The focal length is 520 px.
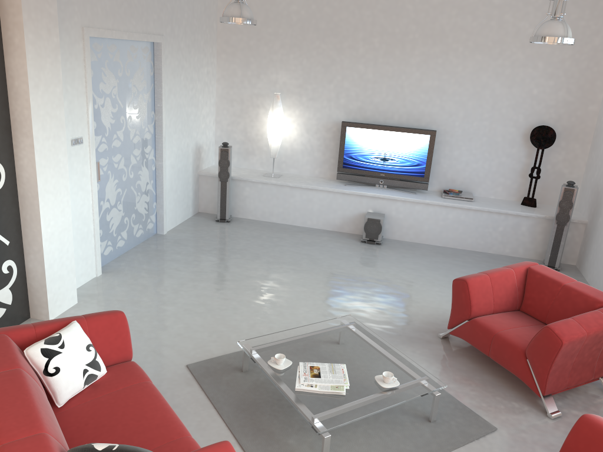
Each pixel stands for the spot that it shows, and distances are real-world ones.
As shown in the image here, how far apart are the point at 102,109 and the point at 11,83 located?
1.45 meters

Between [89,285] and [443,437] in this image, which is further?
[89,285]

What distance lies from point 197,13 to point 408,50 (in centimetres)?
298

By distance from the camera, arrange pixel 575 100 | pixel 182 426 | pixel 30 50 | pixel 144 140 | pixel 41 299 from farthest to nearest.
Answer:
pixel 575 100 → pixel 144 140 → pixel 41 299 → pixel 30 50 → pixel 182 426

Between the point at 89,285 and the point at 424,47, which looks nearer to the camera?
the point at 89,285

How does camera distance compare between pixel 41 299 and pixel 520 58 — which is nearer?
pixel 41 299

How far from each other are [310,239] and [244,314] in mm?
2437

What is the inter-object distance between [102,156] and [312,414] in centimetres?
378

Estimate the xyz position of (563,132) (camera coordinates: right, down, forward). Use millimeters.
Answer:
(3612, -1296, 7206)

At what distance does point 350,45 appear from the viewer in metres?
7.53

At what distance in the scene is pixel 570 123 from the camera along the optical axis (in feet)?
23.5

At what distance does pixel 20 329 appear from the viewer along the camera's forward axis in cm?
322

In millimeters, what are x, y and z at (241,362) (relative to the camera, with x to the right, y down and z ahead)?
(-496, 1121, 4293)

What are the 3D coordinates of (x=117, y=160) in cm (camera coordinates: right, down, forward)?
(-209, -75, 594)

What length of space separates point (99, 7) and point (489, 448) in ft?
16.8

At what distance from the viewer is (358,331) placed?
4.36 metres

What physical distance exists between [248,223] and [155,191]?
1.52 metres

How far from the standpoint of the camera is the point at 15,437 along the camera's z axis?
7.65ft

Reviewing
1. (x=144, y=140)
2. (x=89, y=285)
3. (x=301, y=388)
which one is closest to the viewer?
(x=301, y=388)

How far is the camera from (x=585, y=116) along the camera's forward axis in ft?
23.3

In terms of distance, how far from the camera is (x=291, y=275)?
6.10 metres

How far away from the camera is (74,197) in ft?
16.9

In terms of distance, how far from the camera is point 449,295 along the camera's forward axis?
5861 mm
